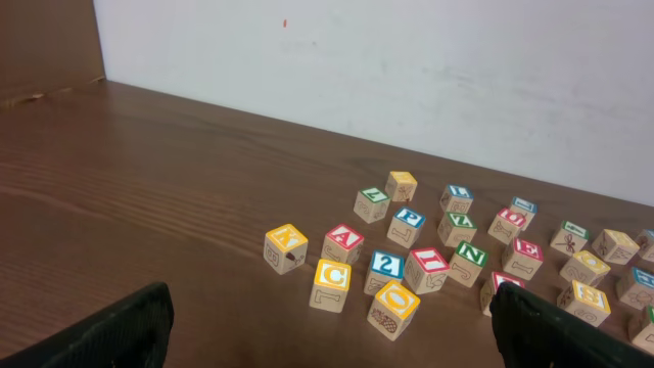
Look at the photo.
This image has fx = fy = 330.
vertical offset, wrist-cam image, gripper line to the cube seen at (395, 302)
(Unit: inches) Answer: 5 inches down
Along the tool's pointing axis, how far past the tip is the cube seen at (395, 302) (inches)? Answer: 5 inches
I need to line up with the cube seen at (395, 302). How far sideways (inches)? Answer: 2 inches right
